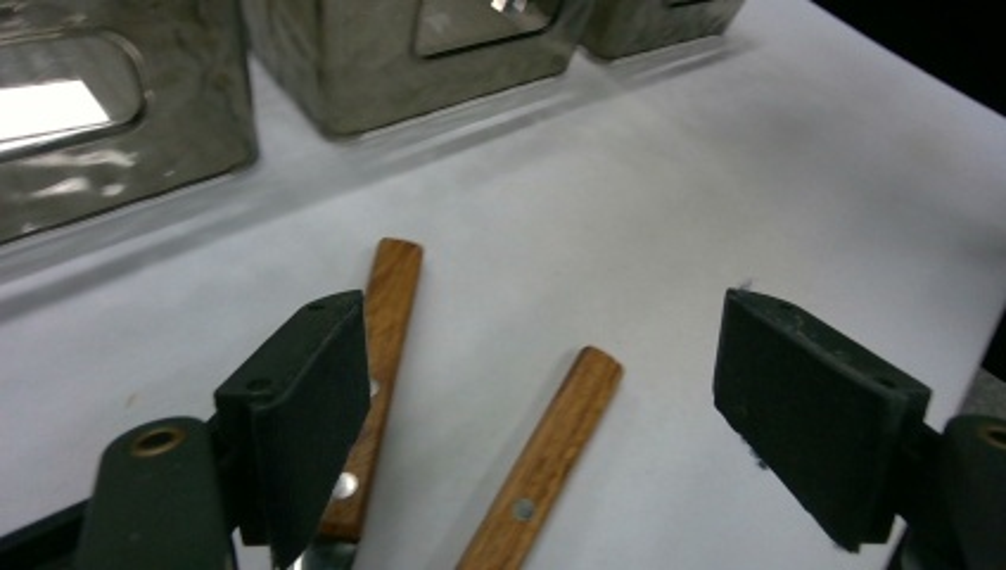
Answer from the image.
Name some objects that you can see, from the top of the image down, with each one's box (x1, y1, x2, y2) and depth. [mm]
- gray metal container: [242, 0, 593, 135], 187 mm
- gray metal container: [0, 0, 256, 242], 142 mm
- wooden handle knife: [320, 238, 422, 544], 172 mm
- wooden handle knife: [458, 347, 622, 570], 137 mm

